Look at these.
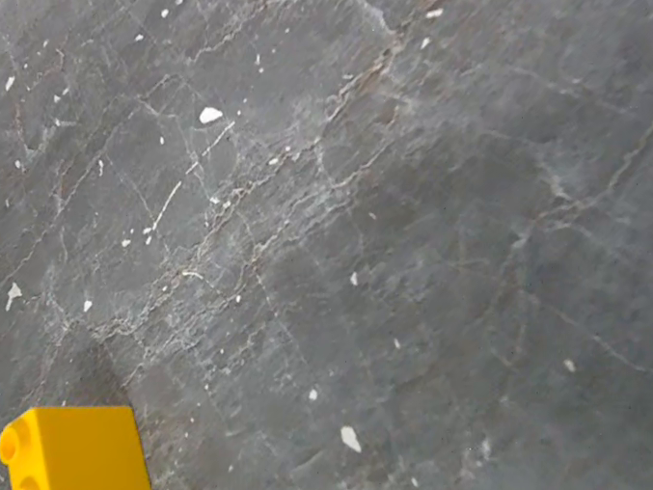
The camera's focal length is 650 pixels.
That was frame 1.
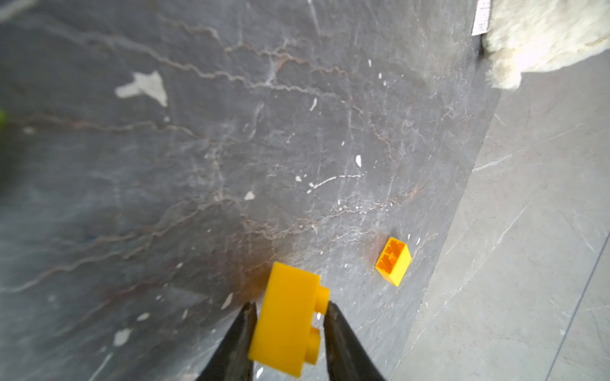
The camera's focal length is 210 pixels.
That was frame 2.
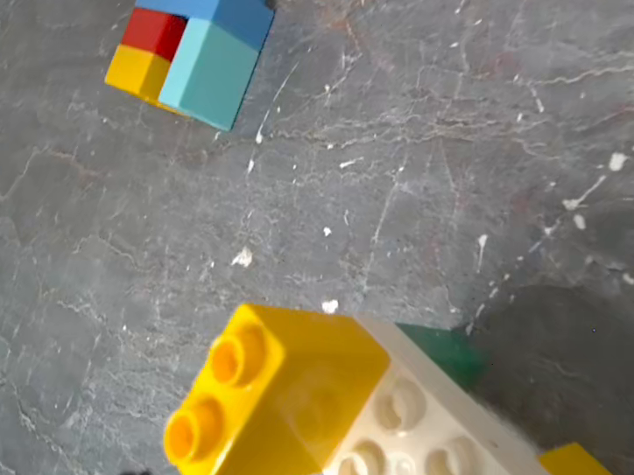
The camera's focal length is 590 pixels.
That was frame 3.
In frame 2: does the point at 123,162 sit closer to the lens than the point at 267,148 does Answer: Yes.
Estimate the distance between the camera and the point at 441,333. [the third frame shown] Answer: 0.191 m.
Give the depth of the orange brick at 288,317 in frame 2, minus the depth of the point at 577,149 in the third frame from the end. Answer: -0.071 m.
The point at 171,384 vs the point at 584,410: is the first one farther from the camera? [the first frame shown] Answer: Yes.
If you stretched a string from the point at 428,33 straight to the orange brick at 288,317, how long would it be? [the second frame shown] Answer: 0.180 m.
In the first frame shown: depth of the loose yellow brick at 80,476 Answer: 0.176 m.
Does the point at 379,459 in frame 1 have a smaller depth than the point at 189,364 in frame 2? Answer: No.
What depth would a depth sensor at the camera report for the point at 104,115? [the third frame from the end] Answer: 0.238 m.
